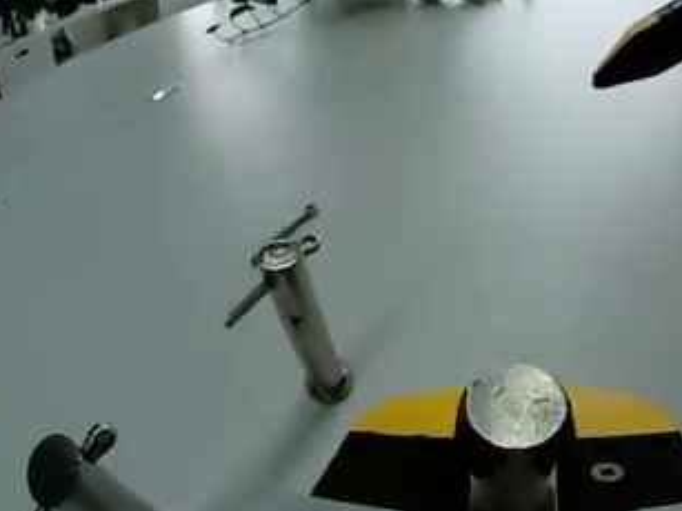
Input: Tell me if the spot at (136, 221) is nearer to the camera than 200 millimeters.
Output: No
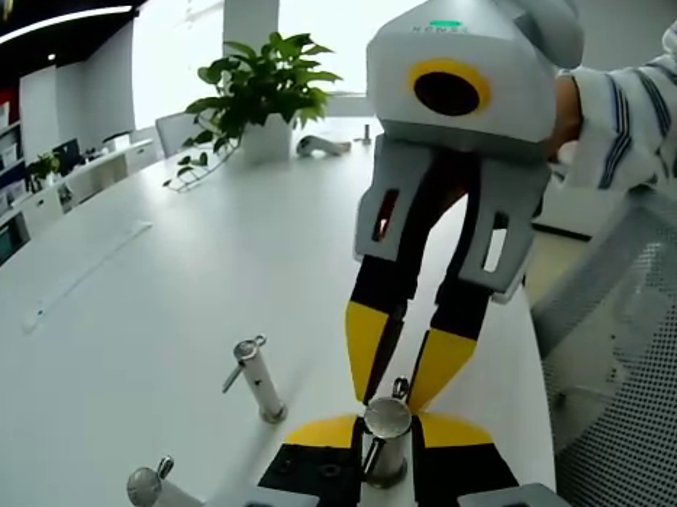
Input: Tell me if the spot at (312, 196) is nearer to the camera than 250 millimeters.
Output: No
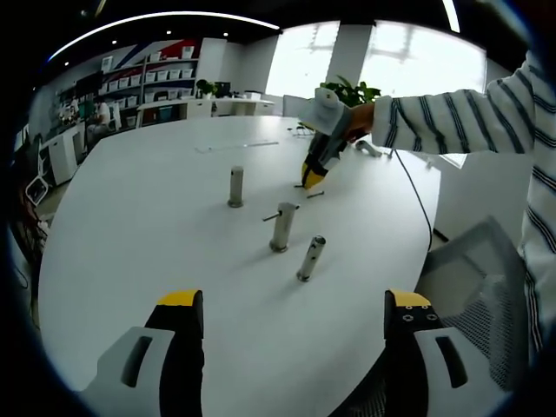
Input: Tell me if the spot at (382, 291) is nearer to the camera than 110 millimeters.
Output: No
